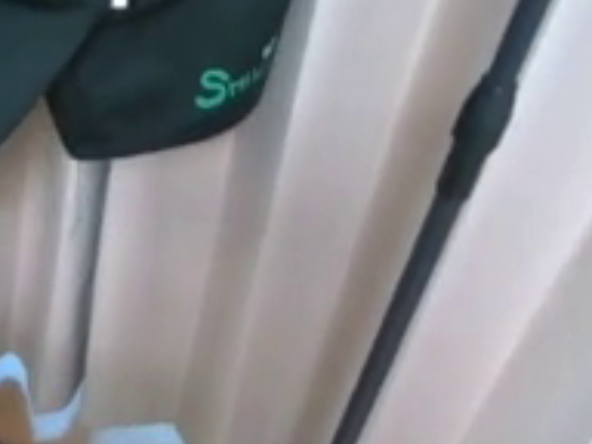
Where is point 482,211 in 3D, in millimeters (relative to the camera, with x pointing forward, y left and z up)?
(976, -172, 8)

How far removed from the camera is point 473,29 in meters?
0.930

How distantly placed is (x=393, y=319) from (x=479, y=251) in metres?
0.218

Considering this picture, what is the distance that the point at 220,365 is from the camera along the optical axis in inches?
48.60

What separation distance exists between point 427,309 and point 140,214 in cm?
33.6

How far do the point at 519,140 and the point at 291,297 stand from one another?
0.348 metres

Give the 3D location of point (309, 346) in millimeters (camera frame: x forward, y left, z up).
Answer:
(1245, -15, -156)

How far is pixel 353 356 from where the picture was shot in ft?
3.966

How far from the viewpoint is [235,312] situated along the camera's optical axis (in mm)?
1166

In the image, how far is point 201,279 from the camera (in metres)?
1.229

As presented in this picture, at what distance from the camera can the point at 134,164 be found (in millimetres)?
1078

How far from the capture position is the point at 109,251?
115.7cm

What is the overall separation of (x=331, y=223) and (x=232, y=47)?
25.3 centimetres

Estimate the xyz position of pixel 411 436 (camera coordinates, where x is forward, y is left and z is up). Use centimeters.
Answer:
(122.7, -14.0, -26.3)

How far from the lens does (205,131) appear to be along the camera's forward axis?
98.2 cm

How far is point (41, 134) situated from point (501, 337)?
0.582 m

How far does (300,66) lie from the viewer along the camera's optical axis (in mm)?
946
